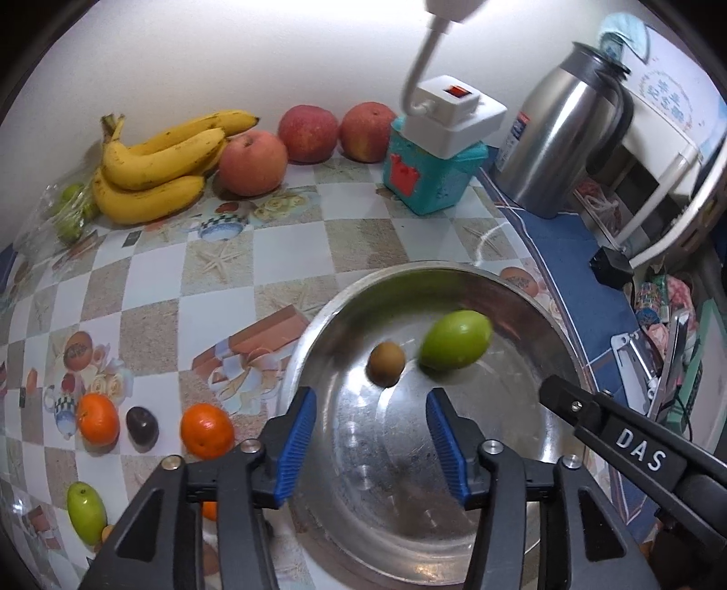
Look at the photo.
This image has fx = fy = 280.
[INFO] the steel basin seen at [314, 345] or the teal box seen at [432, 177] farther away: the teal box
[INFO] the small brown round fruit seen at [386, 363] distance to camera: 17.6 cm
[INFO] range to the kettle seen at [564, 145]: 23.3 cm
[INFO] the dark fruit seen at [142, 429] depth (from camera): 12.9 cm
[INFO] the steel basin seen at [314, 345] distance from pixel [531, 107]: 37.6 cm
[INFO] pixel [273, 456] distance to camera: 7.3 cm
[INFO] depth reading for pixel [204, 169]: 23.5 cm
